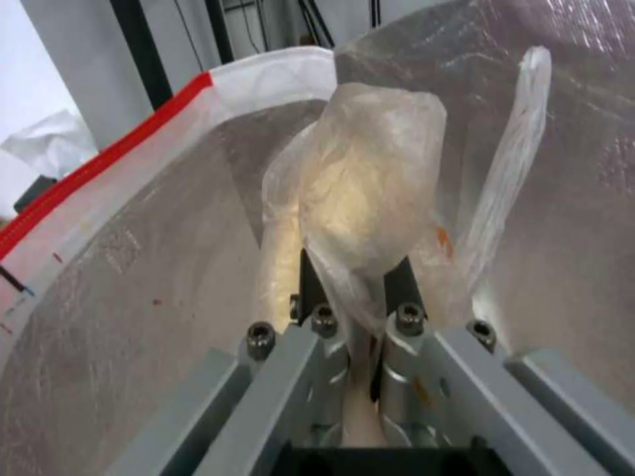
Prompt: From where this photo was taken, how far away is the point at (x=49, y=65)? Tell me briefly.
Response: In camera coordinates, the point at (x=49, y=65) has a depth of 59.0 cm.

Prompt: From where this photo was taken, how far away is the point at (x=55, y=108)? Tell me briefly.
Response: In camera coordinates, the point at (x=55, y=108) has a depth of 63.2 cm.

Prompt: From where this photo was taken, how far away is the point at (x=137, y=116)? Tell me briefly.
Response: In camera coordinates, the point at (x=137, y=116) has a depth of 79.7 cm.

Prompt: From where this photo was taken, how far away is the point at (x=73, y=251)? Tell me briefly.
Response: In camera coordinates, the point at (x=73, y=251) has a depth of 19.0 cm.

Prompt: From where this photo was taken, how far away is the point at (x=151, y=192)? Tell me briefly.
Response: In camera coordinates, the point at (x=151, y=192) has a depth of 21.2 cm.

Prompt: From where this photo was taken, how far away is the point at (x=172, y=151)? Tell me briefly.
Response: In camera coordinates, the point at (x=172, y=151) has a depth of 21.2 cm.

